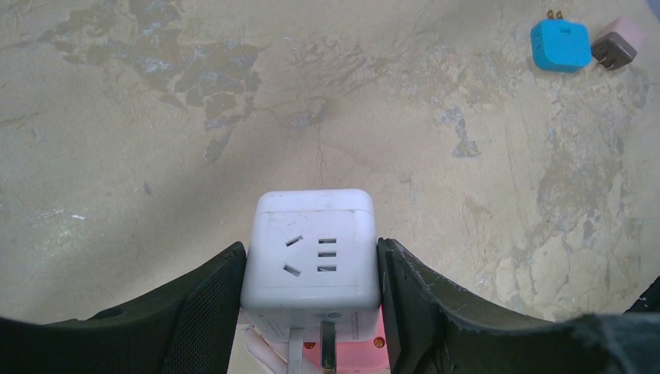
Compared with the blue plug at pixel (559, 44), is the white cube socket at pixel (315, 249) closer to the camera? Yes.
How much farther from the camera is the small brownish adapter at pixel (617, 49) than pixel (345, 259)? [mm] Estimated 245 mm.
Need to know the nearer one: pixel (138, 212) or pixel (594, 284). I'd say pixel (138, 212).
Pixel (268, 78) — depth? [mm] 308 mm, roughly.
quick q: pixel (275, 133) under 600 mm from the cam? Yes.
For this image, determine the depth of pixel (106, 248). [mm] Roughly 260 mm from the viewpoint.
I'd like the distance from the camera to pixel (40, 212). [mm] That's 253 mm.
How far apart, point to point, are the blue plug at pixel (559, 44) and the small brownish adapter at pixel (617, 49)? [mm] Best guess: 72 mm.
